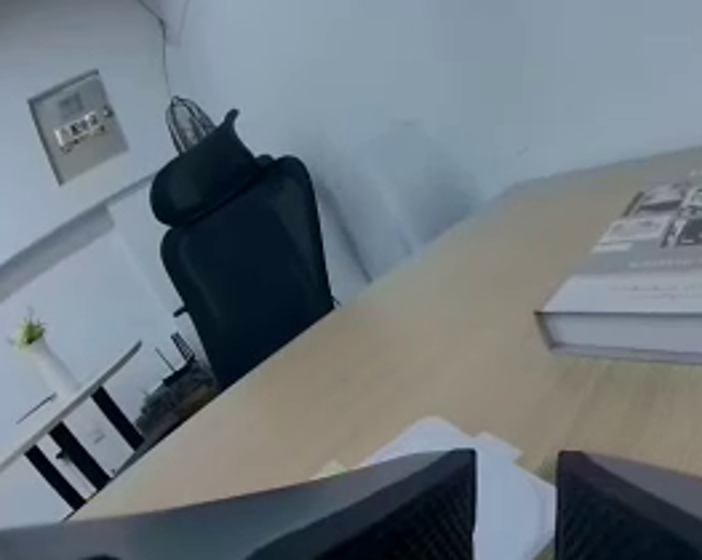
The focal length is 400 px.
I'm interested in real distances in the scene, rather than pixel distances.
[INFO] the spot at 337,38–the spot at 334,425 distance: 106 cm
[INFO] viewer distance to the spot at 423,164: 103 cm
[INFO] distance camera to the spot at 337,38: 106 cm
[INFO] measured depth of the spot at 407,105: 96 cm
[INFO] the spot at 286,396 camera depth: 44 cm
